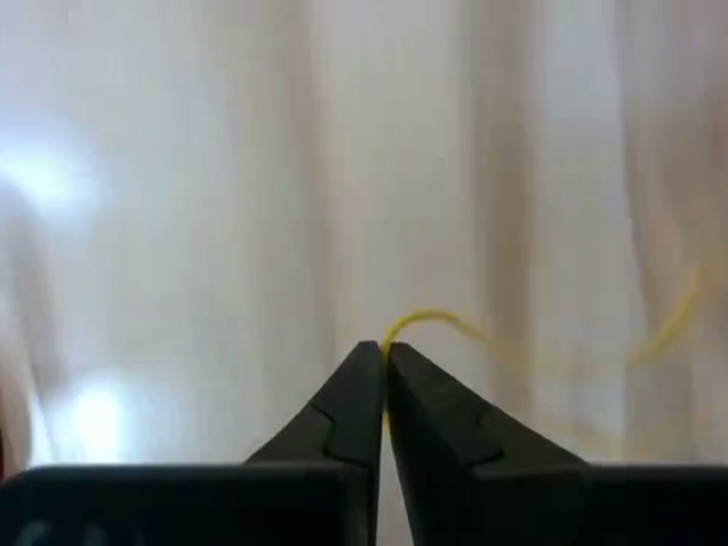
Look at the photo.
- Give the depth of the spot at (128, 144) relative to the camera. Answer in millimetres. Return JSON.
- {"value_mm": 192}
- Based on this photo, what's the distance between the spot at (452, 112) and the spot at (428, 140) in millimetres? Return JSON.
- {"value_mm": 11}
- Tell me the distance between the spot at (249, 132) and the spot at (560, 207). Answer in millimetres. Return JSON.
- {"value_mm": 109}
- Using depth, how far is the spot at (128, 144) from the spot at (132, 426) in millimetres? Return JSON.
- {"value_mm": 126}
